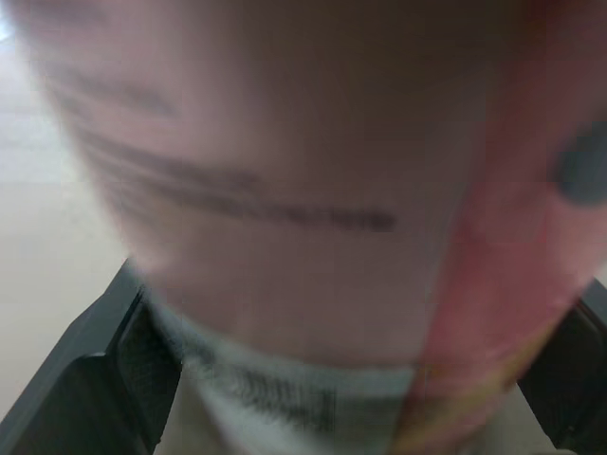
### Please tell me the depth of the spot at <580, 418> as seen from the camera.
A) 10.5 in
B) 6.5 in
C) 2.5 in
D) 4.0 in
C) 2.5 in

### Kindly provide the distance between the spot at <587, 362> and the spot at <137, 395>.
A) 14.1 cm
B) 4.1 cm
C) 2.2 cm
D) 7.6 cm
D) 7.6 cm

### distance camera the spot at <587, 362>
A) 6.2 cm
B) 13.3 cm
A) 6.2 cm

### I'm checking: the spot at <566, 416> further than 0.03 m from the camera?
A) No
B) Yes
B) Yes

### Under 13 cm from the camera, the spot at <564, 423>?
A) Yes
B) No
A) Yes

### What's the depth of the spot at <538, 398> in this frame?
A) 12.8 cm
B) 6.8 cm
B) 6.8 cm

